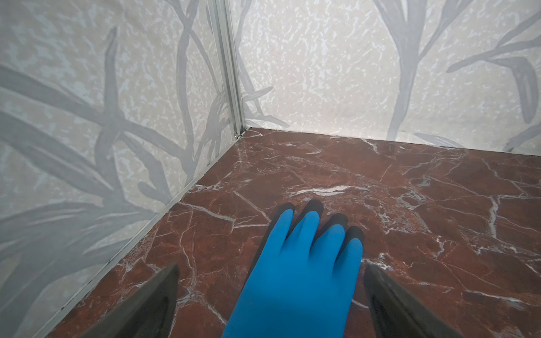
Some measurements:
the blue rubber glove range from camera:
17.0 cm
